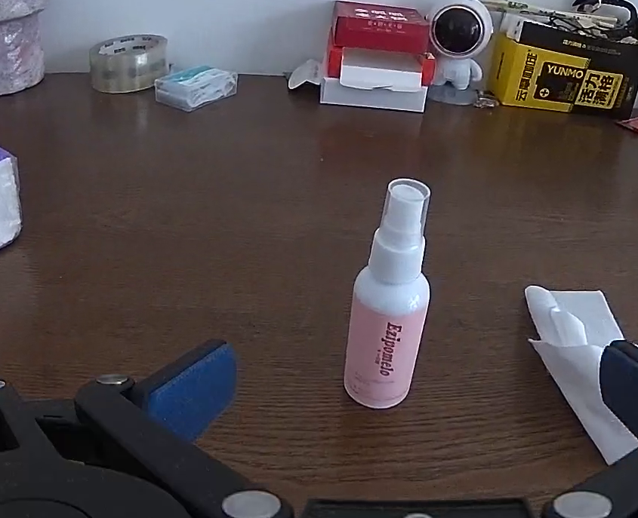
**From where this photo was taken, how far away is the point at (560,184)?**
Somewhere near 487 mm.

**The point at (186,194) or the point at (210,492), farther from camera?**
The point at (186,194) sits farther back.

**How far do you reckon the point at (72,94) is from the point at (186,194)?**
About 275 mm.

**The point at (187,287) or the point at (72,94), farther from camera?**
The point at (72,94), it's more distant.

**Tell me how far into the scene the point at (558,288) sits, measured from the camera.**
About 358 mm from the camera.

